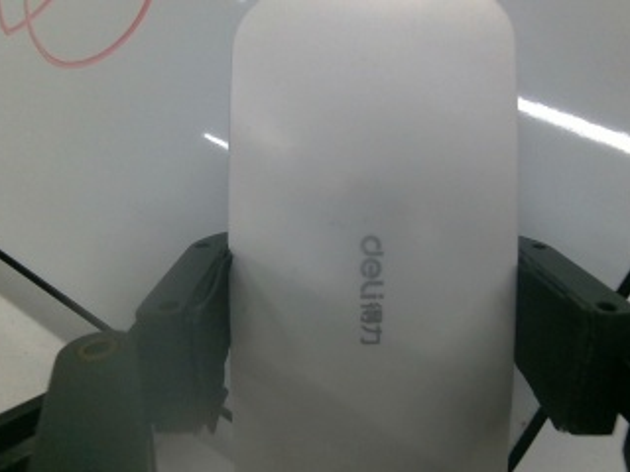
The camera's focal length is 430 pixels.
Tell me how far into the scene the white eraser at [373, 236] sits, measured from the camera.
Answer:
about 8.4 centimeters
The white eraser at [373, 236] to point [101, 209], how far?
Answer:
about 10.4 centimeters
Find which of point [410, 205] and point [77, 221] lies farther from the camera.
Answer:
point [77, 221]
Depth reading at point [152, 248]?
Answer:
about 14.0 centimeters
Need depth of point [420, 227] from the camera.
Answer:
about 8.4 centimeters
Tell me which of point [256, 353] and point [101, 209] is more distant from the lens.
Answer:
point [101, 209]
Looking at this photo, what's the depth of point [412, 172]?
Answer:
about 8.4 centimeters
